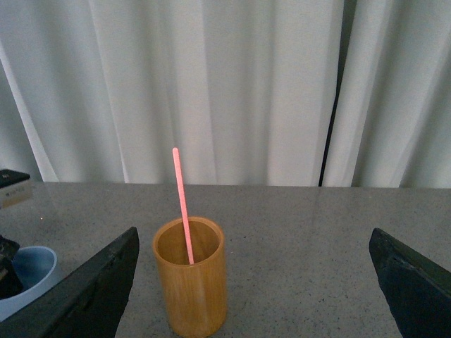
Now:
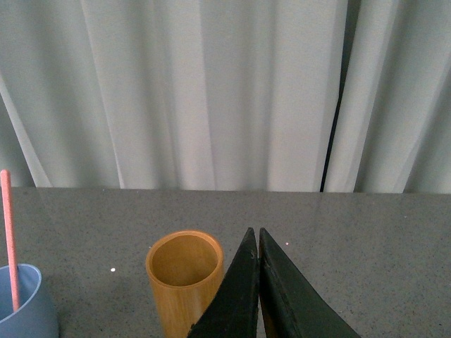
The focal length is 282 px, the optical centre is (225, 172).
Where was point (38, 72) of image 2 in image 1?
[47, 70]
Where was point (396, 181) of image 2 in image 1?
[392, 175]
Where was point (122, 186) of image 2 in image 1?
[126, 181]
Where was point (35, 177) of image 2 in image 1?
[43, 172]
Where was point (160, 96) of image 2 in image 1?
[164, 93]
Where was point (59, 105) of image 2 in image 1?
[67, 102]
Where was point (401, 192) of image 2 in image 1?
[397, 186]
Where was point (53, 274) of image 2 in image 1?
[62, 262]
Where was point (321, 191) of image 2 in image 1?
[319, 186]
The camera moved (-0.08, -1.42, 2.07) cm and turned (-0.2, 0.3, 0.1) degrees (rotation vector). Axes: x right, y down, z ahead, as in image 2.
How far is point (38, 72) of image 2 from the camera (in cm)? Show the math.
In image 1: (47, 70)
Lens distortion: small
Without the rotation = (47, 70) rotated by (0.2, -0.3, -0.1) degrees = (45, 69)
Shift in x = 45 - 38 = 7 px, too small to triangulate
Depth ≈ 52.6 cm
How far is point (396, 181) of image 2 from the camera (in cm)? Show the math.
In image 1: (392, 175)
Lens distortion: small
Without the rotation = (392, 175) rotated by (0.2, -0.3, -0.1) degrees = (390, 174)
Shift in y = 174 - 181 = -7 px, too small to triangulate
Depth ≈ 61.0 cm
